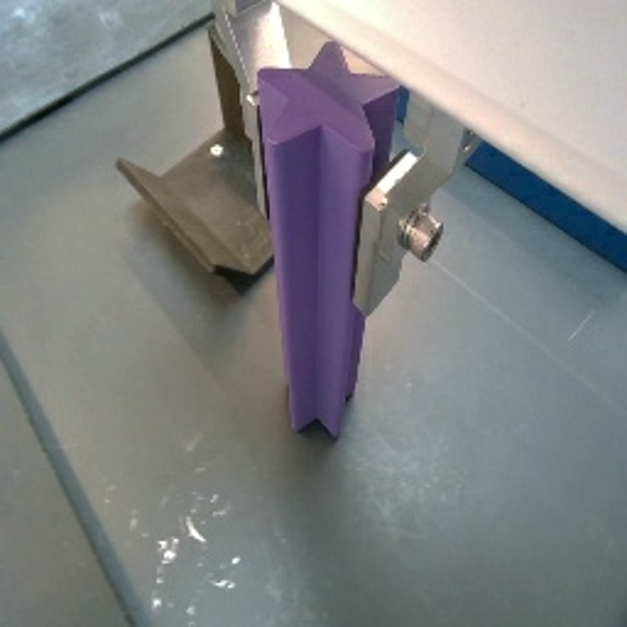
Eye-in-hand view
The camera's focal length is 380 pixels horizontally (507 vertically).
[request] Of the point at 471,402 and the point at 483,216, which has the smaller depth? Reply in plain English.
[reply] Closer: the point at 471,402
[request] What's the depth to the point at 145,420, in inches? Reply in plain English.
[reply] Somewhere near 9.1in.
[request] What is the distance between the camera and the point at 162,138, in inches? Reply in plain English.
[reply] Depth: 14.0in.
[request] From the camera, how far is the point at 469,420, in inches? Reply in plain English.
[reply] Roughly 8.9in from the viewpoint.
[request] i need the depth for the point at 464,312
(in inches) Reply in plain English.
[reply] 10.2in, roughly.
[request] What's the distance between the point at 162,138 and the point at 469,420, in inches? Reply in plain English.
[reply] About 12.4in.
[request] Estimate how far from the lens the point at 454,248 is. (in inches) Reply in plain English.
[reply] Around 11.2in.
